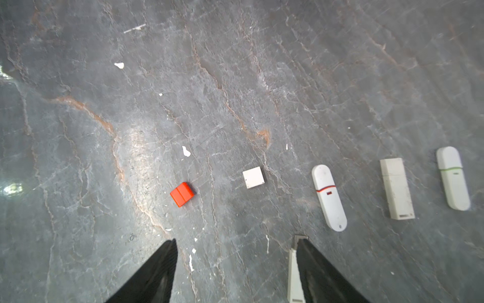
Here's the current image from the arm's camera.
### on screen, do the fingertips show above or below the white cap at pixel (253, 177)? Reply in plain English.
In the image, the fingertips are below the white cap at pixel (253, 177).

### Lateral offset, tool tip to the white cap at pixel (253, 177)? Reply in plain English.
It's 1.5 cm right.

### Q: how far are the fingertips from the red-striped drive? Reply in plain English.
11.3 cm.

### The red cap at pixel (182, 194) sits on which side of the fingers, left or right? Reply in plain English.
Hmm, left.

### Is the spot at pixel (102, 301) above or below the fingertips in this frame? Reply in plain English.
The spot at pixel (102, 301) appears below the fingertips in the frame.

